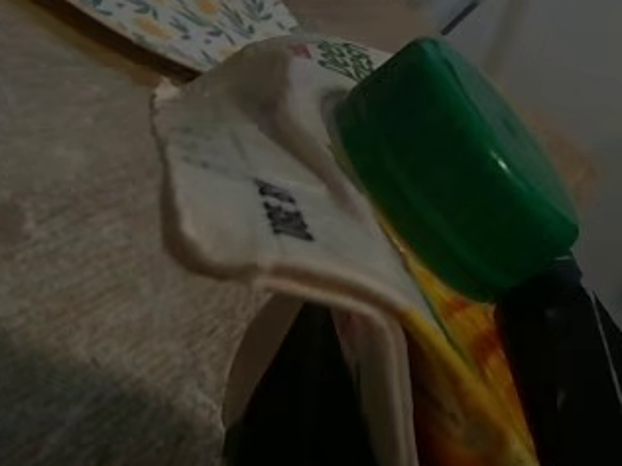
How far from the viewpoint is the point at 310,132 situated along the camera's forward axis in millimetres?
75

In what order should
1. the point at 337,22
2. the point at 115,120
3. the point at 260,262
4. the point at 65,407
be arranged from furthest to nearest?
the point at 337,22 → the point at 115,120 → the point at 65,407 → the point at 260,262

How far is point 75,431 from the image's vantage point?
171 mm

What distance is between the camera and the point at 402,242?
0.07m

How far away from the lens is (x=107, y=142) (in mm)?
254

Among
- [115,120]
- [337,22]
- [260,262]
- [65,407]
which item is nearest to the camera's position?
[260,262]

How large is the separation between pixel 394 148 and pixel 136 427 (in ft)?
0.41

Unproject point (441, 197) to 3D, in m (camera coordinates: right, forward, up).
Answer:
(0.012, 0.074, 0.003)

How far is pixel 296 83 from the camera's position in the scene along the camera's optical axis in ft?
0.26

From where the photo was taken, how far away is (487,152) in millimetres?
73

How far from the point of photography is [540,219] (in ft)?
0.24

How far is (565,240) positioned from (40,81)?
21.8 centimetres

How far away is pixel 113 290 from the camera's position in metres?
0.21

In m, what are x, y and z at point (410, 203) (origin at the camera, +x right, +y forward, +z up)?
(0.009, 0.074, 0.003)

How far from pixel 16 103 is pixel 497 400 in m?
0.21

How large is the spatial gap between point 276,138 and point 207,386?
137mm

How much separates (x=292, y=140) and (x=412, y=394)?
0.03m

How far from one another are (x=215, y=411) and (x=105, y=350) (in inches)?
1.15

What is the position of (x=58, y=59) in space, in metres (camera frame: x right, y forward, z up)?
(-0.085, 0.275, 0.059)

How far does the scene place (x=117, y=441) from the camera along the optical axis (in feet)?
0.57

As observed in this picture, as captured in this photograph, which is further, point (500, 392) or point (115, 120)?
point (115, 120)

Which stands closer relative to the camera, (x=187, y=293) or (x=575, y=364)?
(x=575, y=364)

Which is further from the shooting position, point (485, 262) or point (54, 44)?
point (54, 44)
